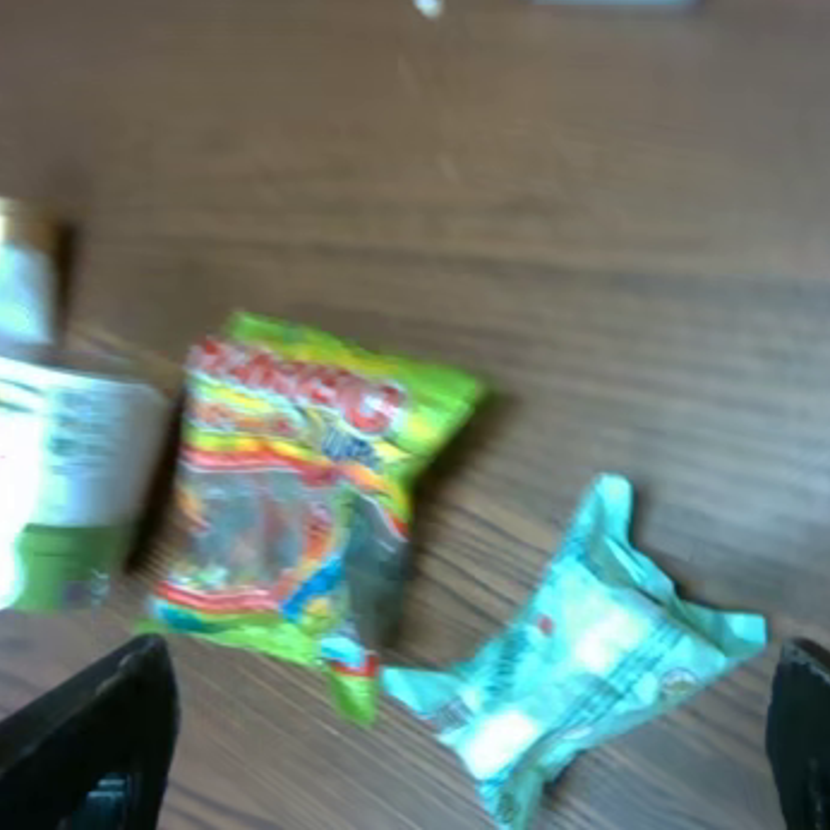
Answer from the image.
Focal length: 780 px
For the teal packet, what's the left/right correction for the gripper (cm)?
Answer:
4.4 right
Does the TCP fall short of the teal packet after 30 centimeters along its heading?
Answer:
No.
